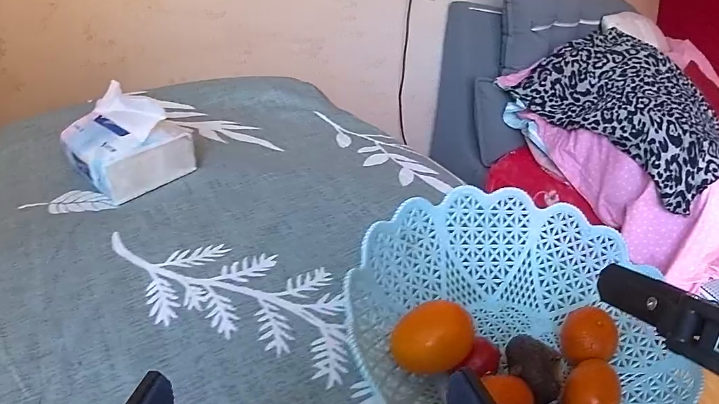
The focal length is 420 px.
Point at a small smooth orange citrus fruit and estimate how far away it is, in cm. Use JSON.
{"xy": [433, 337], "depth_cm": 19.1}
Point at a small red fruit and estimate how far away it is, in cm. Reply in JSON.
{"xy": [485, 355], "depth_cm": 20.2}
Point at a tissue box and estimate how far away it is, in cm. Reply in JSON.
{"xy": [123, 171], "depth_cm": 32.4}
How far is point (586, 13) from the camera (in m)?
1.280
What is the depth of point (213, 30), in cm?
100.9
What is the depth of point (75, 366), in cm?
21.2
